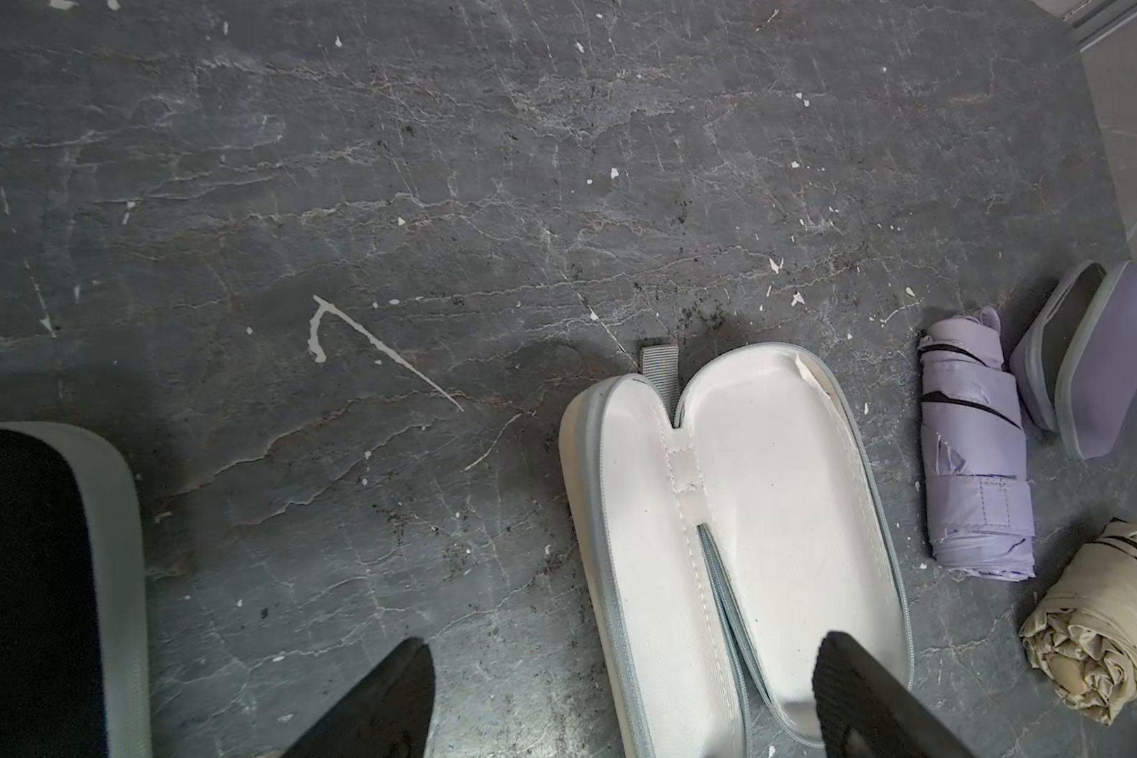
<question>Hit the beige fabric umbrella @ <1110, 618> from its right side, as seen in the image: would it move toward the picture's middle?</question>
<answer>yes</answer>
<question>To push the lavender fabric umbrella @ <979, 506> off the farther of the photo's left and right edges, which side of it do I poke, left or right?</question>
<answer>right</answer>
